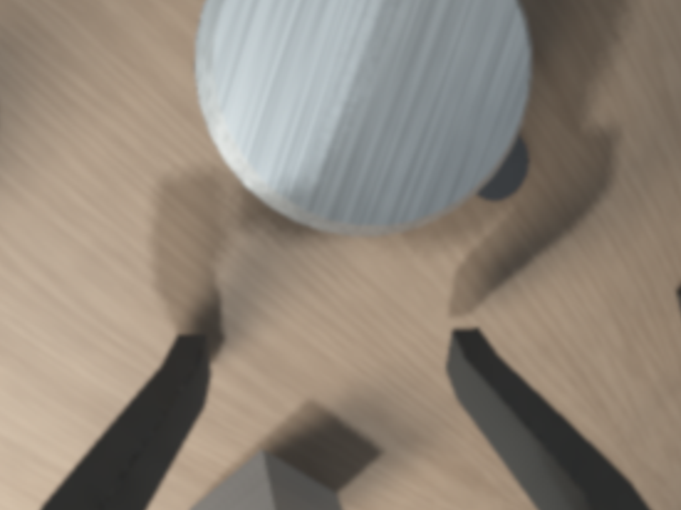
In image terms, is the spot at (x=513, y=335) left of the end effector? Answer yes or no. no
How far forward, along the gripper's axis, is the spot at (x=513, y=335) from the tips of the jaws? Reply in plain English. Moving straight along its axis, the tool tip reaches the level of the spot at (x=513, y=335) after 24 millimetres.
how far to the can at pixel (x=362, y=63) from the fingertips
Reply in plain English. The distance separating the can at pixel (x=362, y=63) from the fingertips is 91 millimetres.
